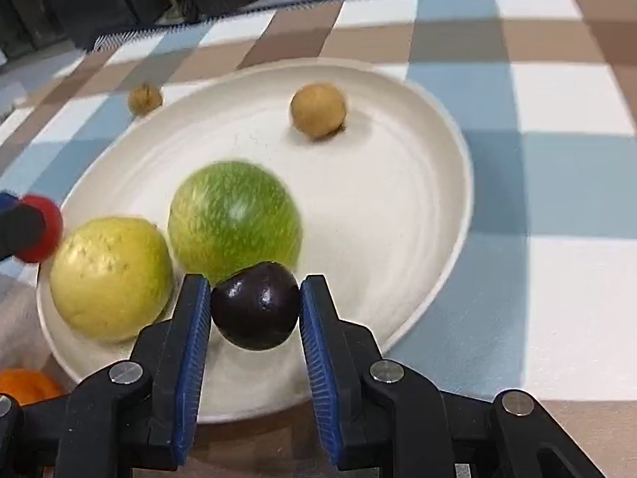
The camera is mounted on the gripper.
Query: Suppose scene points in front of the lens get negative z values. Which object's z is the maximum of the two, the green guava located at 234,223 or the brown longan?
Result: the green guava
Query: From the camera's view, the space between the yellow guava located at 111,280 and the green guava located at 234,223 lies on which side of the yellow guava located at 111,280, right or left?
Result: right
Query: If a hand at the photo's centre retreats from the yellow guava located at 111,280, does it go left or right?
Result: right
